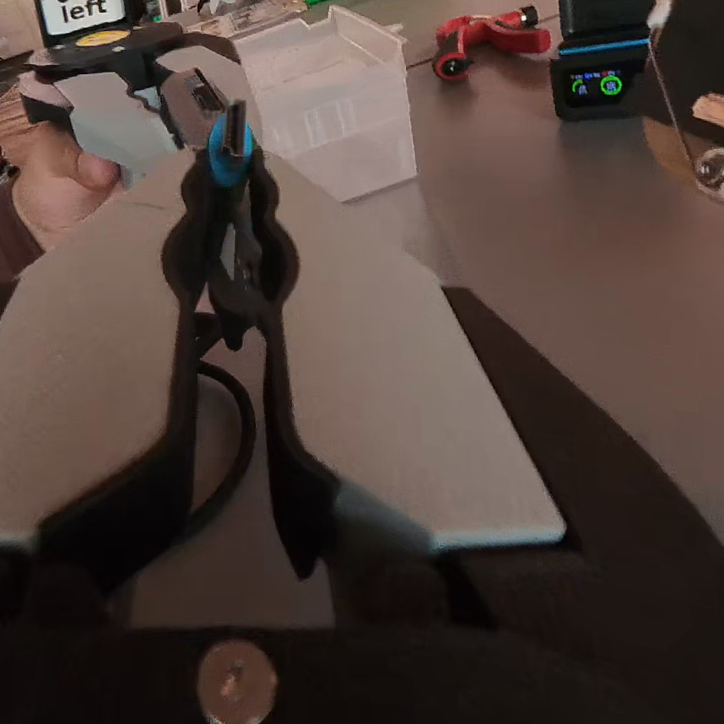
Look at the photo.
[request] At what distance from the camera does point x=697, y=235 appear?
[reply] 14.6 in.
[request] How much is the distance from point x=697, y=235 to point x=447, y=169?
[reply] 7.0 in.
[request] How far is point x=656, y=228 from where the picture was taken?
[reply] 15.1 in.
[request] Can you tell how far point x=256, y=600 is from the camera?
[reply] 10.3 in.
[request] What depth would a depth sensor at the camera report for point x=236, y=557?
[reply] 11.0 in.
